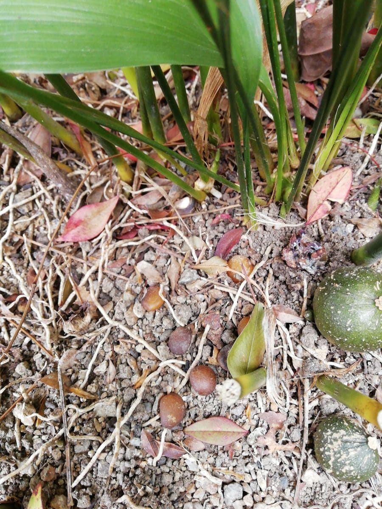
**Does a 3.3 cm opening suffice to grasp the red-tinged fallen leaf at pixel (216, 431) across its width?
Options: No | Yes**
Yes

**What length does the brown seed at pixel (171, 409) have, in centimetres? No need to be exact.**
2 cm

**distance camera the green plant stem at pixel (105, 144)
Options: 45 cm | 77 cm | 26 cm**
26 cm

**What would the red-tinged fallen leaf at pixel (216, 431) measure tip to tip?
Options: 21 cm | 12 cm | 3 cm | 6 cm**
3 cm

